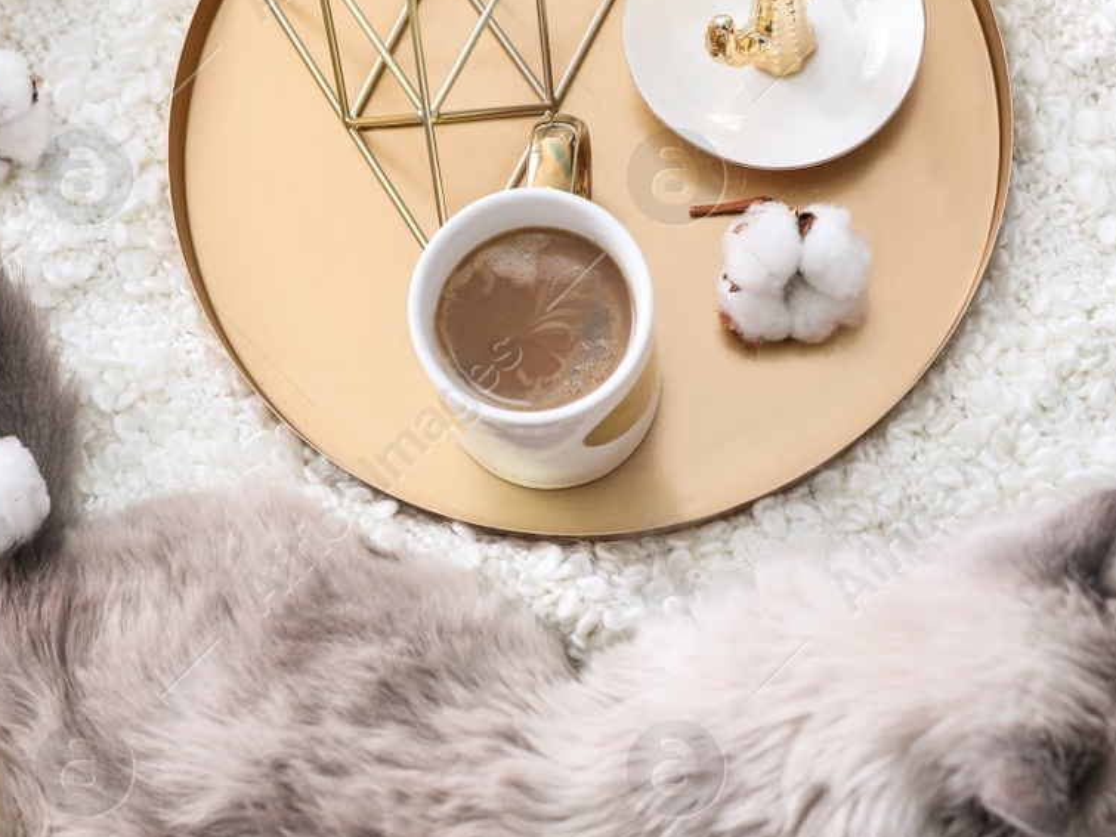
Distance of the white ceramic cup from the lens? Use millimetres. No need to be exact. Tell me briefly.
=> 635 mm from the camera.
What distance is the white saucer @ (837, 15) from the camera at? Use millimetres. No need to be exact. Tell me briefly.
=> Maybe 702 mm.
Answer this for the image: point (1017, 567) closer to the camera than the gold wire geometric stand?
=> yes
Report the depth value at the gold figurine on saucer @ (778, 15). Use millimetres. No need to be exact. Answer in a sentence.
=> It's roughly 676 mm from the lens.
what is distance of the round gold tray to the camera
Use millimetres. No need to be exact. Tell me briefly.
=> Close to 713 mm.
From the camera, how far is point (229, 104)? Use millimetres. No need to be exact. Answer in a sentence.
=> It's roughly 725 mm from the lens.
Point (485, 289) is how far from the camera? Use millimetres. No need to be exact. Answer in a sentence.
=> That's 663 mm.
